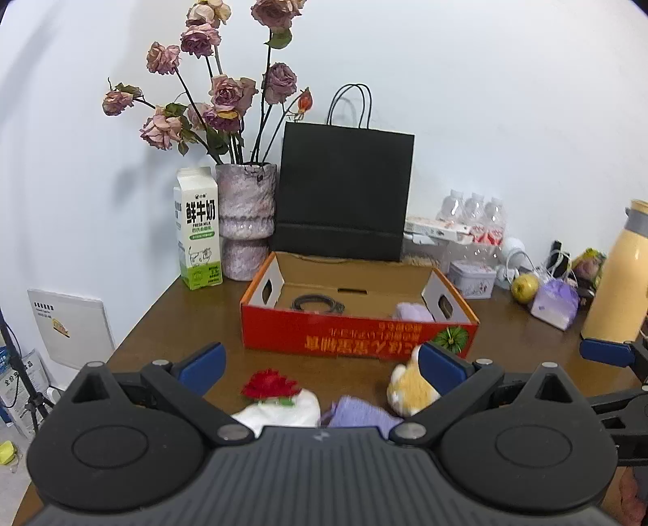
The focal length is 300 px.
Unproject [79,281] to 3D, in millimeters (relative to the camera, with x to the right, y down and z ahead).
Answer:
(-765, 37, 723)

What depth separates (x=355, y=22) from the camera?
20.44 inches

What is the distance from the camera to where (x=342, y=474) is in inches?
1.83

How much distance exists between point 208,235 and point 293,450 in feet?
1.789

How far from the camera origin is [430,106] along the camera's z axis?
59.8 centimetres

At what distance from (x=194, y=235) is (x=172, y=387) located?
50.0 cm

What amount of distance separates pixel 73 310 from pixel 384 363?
97.7 centimetres

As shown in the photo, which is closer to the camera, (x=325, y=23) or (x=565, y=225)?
(x=325, y=23)

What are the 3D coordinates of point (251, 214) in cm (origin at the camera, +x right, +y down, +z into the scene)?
(-13.4, -10.5, 55.7)

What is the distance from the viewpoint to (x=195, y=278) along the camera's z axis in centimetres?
55.6

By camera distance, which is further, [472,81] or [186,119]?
[472,81]

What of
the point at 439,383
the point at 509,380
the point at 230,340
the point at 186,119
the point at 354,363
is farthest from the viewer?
the point at 186,119

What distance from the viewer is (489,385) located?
0.077 m

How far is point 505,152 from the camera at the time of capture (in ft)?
2.079

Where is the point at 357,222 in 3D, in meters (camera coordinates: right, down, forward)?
(0.069, -0.092, 0.581)

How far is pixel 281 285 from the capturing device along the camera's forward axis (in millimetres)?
591

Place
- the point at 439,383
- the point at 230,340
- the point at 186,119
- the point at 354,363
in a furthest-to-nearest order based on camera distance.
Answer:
the point at 186,119 → the point at 230,340 → the point at 354,363 → the point at 439,383

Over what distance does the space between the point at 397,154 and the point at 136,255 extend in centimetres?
69.0

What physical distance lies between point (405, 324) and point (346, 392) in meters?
0.115

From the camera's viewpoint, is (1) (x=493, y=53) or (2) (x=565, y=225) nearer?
(1) (x=493, y=53)

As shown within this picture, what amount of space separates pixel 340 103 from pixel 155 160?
0.460 m

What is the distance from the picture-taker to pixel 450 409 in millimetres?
67

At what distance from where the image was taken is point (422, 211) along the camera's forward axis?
69.1cm
